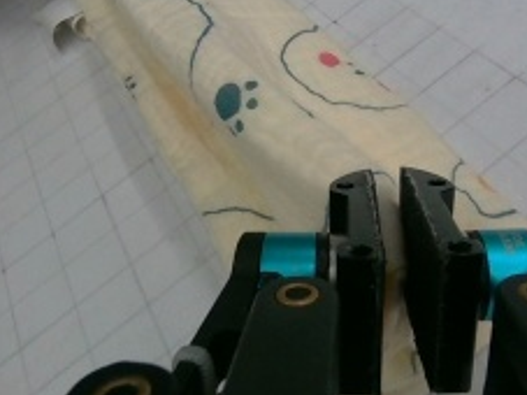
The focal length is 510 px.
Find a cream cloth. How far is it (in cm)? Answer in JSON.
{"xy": [270, 119], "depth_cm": 15.7}
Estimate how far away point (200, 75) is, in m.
0.18
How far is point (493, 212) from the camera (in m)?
0.13
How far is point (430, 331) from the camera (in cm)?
8.3
